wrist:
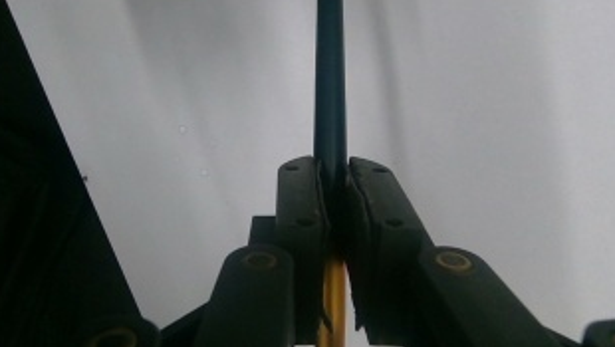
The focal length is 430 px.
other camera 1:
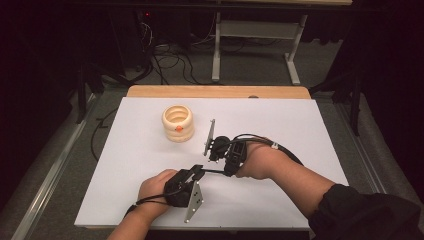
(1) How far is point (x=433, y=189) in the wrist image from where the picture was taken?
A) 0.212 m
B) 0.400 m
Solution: A) 0.212 m
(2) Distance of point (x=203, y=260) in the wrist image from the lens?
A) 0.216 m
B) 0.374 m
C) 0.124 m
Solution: A) 0.216 m
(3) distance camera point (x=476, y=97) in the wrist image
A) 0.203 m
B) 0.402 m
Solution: A) 0.203 m
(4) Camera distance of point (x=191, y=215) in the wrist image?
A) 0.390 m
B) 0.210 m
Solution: B) 0.210 m
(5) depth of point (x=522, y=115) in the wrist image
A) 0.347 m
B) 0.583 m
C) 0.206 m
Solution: C) 0.206 m
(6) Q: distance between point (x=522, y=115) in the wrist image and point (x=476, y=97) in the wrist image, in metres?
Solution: 0.024 m
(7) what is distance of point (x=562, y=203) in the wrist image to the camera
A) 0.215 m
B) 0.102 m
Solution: A) 0.215 m
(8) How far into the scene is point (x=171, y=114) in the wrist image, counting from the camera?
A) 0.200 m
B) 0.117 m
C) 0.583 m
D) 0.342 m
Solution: A) 0.200 m
